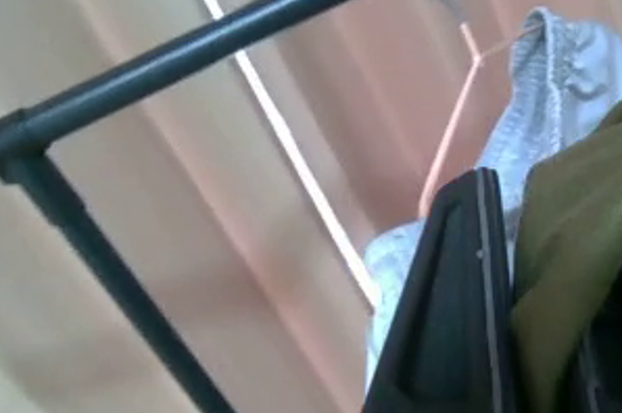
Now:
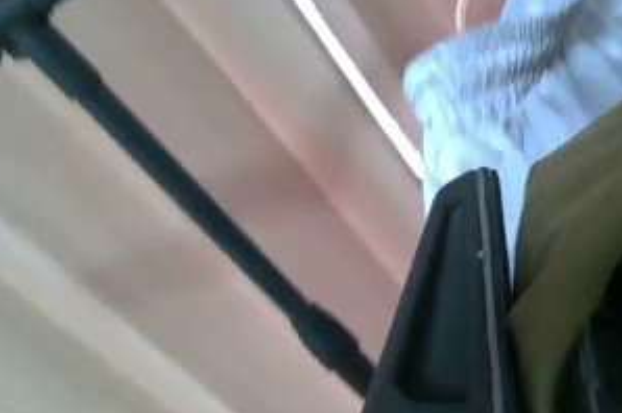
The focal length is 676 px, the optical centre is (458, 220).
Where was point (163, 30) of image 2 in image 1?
[141, 136]
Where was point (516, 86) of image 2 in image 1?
hidden
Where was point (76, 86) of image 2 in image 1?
[58, 213]
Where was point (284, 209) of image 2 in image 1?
[231, 317]
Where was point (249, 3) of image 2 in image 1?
[229, 123]
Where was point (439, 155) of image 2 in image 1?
hidden
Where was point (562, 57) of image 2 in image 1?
hidden
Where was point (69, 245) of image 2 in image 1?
[4, 331]
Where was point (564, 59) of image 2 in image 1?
hidden
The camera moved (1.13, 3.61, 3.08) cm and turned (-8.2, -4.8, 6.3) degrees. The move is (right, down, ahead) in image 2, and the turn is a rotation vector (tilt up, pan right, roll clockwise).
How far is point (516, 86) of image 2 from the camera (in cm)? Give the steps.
Same point in image 1: hidden, so can't triangulate
Depth by eye ~ 33.4 cm
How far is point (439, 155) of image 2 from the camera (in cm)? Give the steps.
Same point in image 1: hidden, so can't triangulate
Depth by eye ~ 30.7 cm
